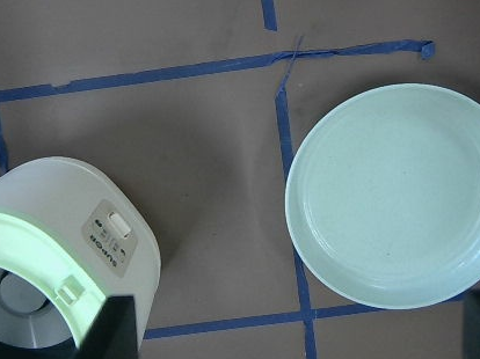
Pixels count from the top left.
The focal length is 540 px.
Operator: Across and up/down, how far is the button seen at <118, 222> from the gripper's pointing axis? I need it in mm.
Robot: Left by 111 mm; down by 48 mm.
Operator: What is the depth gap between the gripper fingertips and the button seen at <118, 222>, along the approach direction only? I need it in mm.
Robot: Roughly 221 mm.
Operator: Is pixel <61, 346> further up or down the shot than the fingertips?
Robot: Down.
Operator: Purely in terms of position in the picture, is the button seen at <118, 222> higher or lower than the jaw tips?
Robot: Higher.
